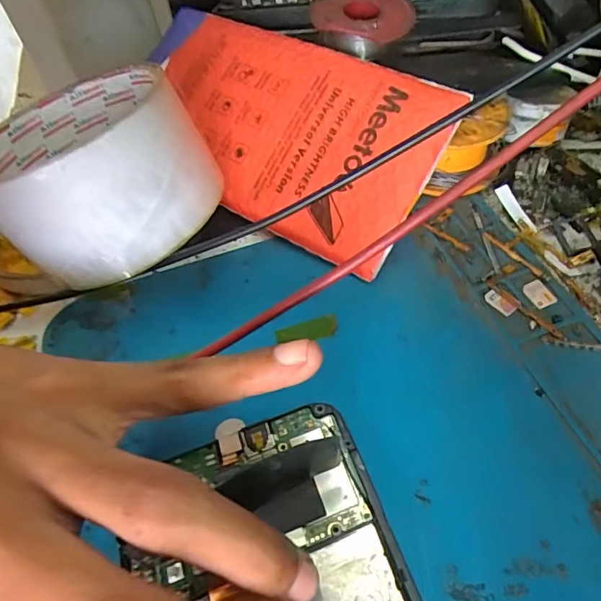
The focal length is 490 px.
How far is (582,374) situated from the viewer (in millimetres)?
160

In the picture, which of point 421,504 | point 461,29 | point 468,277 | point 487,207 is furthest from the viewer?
point 461,29

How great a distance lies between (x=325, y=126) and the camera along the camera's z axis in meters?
0.215

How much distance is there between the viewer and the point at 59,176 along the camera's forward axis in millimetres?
161

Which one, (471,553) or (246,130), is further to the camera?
(246,130)

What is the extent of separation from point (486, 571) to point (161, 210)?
0.155 m

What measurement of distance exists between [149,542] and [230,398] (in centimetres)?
3.9

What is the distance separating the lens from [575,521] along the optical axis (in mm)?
133

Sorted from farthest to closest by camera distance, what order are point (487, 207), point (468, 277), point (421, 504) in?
point (487, 207)
point (468, 277)
point (421, 504)

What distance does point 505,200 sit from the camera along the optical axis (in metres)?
0.215

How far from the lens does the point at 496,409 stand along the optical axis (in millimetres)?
159

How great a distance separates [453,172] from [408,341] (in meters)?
0.091

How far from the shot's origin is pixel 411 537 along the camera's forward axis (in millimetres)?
138

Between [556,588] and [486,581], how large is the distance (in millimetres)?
18

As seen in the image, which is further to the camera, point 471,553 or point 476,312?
point 476,312

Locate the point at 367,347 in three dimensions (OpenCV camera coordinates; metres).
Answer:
(0.025, 0.017, 0.180)

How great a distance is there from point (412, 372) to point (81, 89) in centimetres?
18.3

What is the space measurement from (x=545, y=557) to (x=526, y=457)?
2.8 centimetres

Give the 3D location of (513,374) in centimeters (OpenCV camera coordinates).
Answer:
(7.5, 2.6, 16.4)

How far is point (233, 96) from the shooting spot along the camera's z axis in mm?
241

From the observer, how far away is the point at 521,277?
189 millimetres

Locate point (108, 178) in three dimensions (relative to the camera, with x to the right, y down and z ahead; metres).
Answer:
(-0.063, -0.040, 0.167)

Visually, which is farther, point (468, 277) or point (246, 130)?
point (246, 130)
